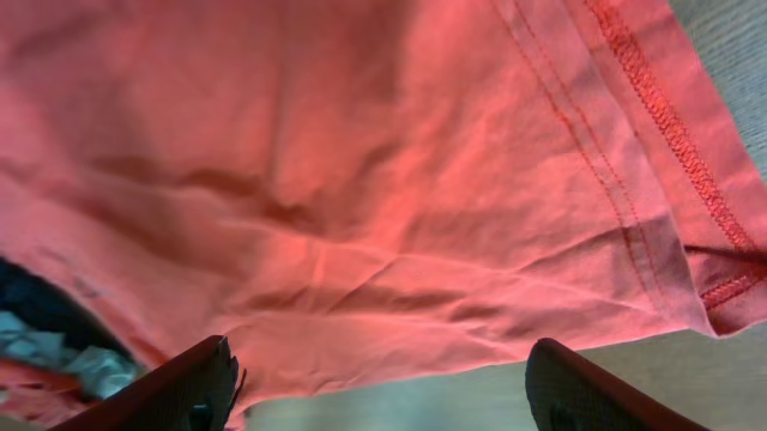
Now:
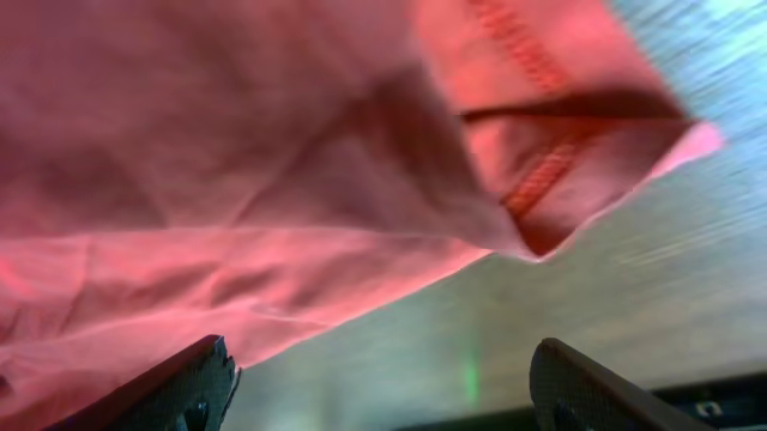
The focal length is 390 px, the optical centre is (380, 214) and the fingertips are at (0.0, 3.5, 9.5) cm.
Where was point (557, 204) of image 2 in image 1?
[734, 308]
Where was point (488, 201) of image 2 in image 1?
[693, 295]
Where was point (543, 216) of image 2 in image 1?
[723, 313]
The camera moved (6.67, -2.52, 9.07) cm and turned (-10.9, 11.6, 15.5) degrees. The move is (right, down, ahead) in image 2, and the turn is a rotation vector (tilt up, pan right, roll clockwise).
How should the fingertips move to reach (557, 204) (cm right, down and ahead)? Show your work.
Match in image 1: (734, 308)
Lens distortion: small
With the camera's turn undone = (734, 308) rotated by (10.9, -11.6, -15.5) degrees = (611, 152)
Parallax in x = 611 - 557 = 54 px
Pixels from centre = 611 - 380 = 231 px
Depth = (focal length * move right - pixels from centre * move ahead) / parallax = (390 * 6.67 - 231 * 9.07) / 54 = (2601.3 - 2095.17) / 54 = 506.13 / 54 = 9.4 cm
Right of the camera = (x - centre x) * depth / focal length = (557 - 380) * 9.4 / 390 = 4.3 cm
Down from the camera = (y - centre y) * depth / focal length = (204 - 214) * 9.4 / 390 = -0.2 cm
From the fingertips = (right, down, depth) - fingertips = (4.3, -0.2, 9.4) - (0.0, 3.5, 9.5) = (4.3, -3.7, -0.1) cm
Would closing now pinch that exact spot? no
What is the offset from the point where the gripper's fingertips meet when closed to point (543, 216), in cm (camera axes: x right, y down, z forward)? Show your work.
Match in image 1: (723, 313)
Lens distortion: too large to triangulate
Depth by eye ~ 10.3 cm
Right of the camera = (x - centre x) * depth / focal length = (543 - 380) * 10.3 / 390 = 4.3 cm
Down from the camera = (y - centre y) * depth / focal length = (216 - 214) * 10.3 / 390 = 0.1 cm
From the fingertips = (right, down, depth) - fingertips = (4.3, 0.1, 10.3) - (0.0, 3.5, 9.5) = (4.3, -3.4, 0.8) cm
Would closing now pinch that exact spot? no
